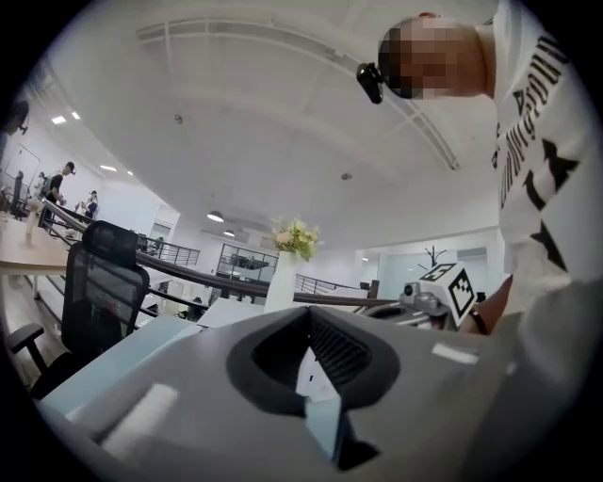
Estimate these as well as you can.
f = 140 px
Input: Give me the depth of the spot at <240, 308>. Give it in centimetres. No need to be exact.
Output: approximately 45 cm
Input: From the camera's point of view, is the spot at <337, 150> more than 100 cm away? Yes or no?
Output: yes
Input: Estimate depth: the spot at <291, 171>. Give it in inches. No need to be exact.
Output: approximately 119 in
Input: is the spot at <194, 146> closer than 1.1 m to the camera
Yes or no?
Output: no
